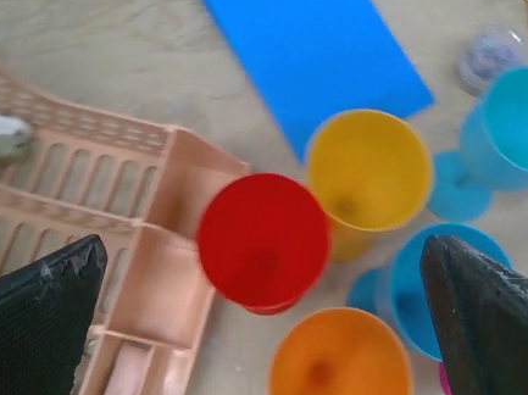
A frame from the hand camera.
Suppose the gripper picks items starting from the bottom of the frame and working up. Which of the orange cup at <342, 371> or the yellow cup at <367, 167> does it pick first? -> the orange cup
In a swap of the red cup at <262, 232> and the yellow cup at <367, 167>, is the red cup at <262, 232>'s trip across the image toward the left or right? -> right
Rotate the picture so its right edge becomes the top. Is the red cup at <262, 232> now below or above the yellow cup at <367, 167>? -> below
Dragging the brown slotted organizer at <120, 179> to the right in the image: away from the centre or toward the centre? -> toward the centre
Treated as a south-up map, would the blue cup at <389, 293> lie to the south of the orange cup at <342, 371>? -> yes
